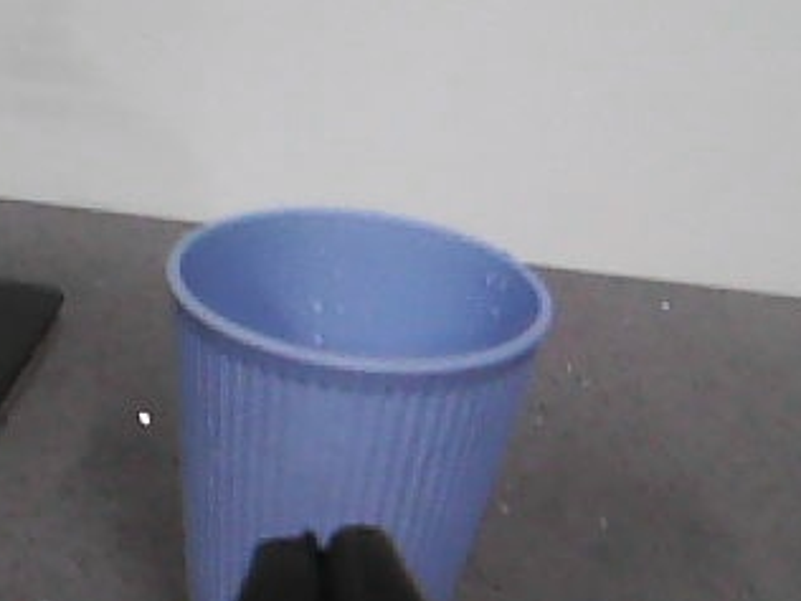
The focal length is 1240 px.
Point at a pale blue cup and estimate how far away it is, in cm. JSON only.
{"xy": [389, 363], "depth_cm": 22.7}
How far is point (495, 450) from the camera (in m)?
0.261
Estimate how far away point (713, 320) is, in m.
0.531
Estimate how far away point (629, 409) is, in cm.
45.6
